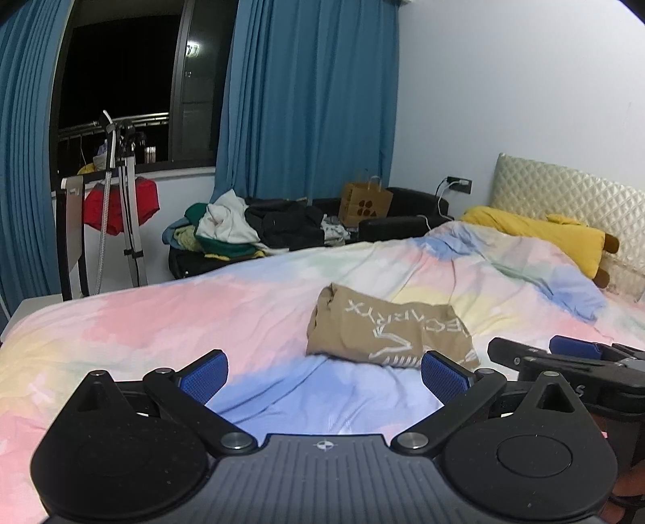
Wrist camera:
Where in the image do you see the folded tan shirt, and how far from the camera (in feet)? (383, 330), 1.8 ft
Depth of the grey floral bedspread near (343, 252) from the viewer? This photo doesn't show any grey floral bedspread.
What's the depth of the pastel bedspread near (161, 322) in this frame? By my estimate, the pastel bedspread near (161, 322) is 1.8 ft from the camera.
